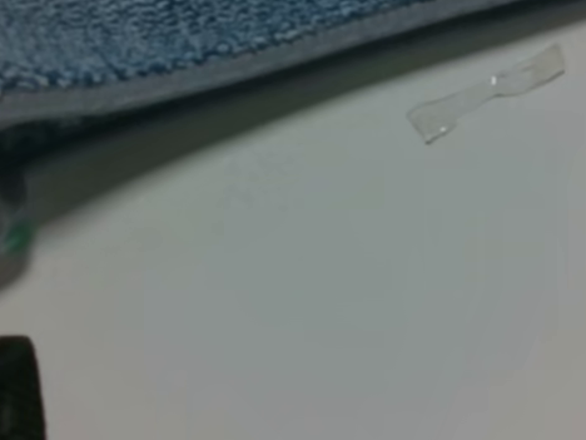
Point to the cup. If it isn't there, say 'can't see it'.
can't see it

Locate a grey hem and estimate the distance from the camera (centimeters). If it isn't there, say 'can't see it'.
(x=279, y=59), 18.2 cm

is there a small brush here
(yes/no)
no

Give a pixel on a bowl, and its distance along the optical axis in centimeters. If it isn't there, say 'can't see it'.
can't see it

